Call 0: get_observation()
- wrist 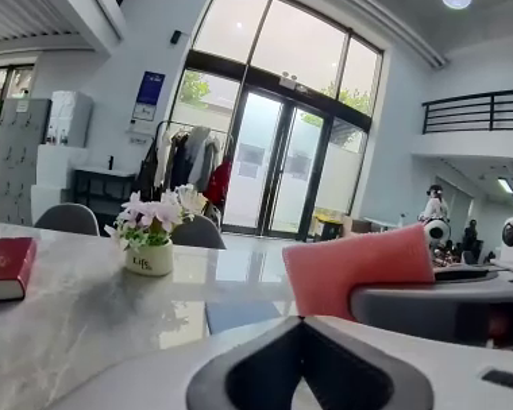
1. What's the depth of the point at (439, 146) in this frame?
approx. 3.05 m
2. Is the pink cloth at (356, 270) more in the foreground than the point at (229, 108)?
yes
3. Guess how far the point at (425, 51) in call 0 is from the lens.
approx. 2.99 m
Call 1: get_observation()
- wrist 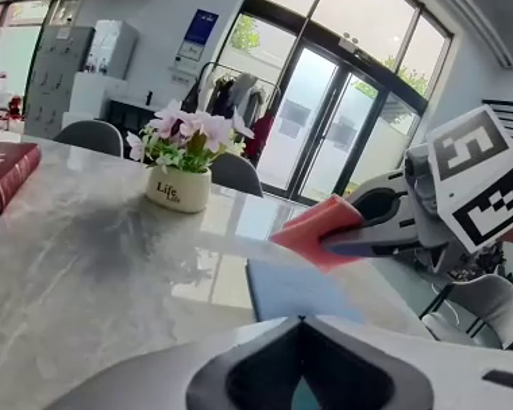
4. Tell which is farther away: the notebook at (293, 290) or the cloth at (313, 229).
the notebook
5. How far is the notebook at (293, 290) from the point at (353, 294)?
approx. 0.12 m
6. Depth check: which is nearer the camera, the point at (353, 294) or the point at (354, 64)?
the point at (353, 294)
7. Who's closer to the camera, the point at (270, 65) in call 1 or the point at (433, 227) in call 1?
the point at (433, 227) in call 1
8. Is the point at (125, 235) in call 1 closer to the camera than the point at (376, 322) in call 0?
no
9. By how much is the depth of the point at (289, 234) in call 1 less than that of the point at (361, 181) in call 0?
3.43 m
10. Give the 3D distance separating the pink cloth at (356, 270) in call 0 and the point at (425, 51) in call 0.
approx. 5.81 m
